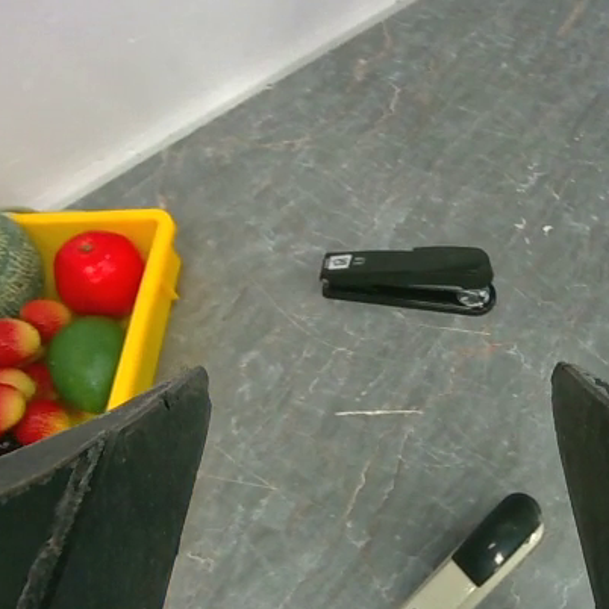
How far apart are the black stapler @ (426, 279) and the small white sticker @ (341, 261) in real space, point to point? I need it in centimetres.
7.7
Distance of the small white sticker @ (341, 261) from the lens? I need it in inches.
20.0
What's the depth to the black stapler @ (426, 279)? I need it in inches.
19.1
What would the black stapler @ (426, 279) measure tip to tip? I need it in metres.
0.145
